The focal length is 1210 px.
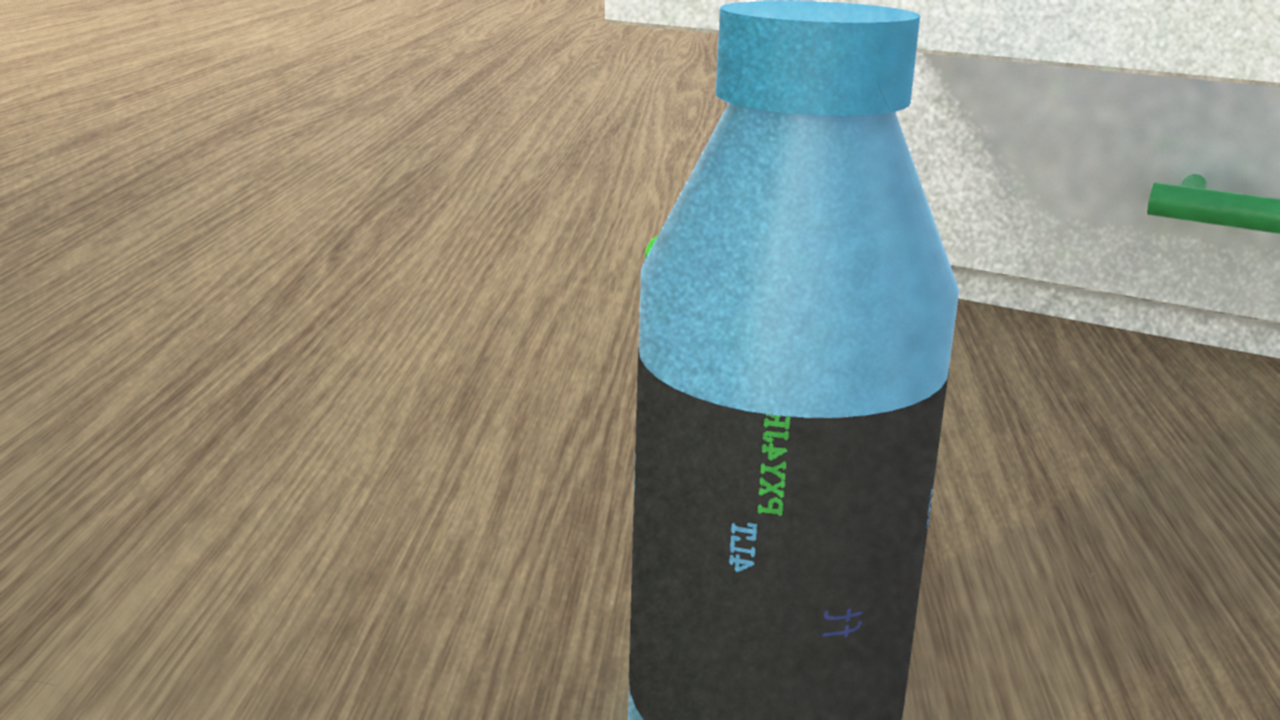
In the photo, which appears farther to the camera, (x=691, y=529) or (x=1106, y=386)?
(x=1106, y=386)

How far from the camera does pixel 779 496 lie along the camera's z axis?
0.184m

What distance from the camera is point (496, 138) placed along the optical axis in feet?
2.469

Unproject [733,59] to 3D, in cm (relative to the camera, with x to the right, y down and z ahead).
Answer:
(1.4, -4.4, 17.8)

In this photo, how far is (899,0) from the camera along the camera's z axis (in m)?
0.257

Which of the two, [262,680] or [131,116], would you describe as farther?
[131,116]

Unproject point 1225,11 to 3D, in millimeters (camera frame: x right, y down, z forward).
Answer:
(110, -66, 227)

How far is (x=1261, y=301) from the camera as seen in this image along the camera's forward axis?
422mm

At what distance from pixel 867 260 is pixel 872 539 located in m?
0.045

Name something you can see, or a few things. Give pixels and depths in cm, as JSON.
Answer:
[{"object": "bottle", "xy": [790, 384], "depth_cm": 17.7}]

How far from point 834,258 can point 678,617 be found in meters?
0.067

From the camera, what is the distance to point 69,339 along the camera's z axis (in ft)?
1.379

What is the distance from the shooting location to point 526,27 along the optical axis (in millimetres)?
1283

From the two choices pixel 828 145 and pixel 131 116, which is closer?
pixel 828 145

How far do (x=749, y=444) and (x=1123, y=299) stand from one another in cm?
32.3

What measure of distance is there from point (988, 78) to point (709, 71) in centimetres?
60.9

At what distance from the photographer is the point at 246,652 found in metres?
0.257

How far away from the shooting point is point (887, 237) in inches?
6.98
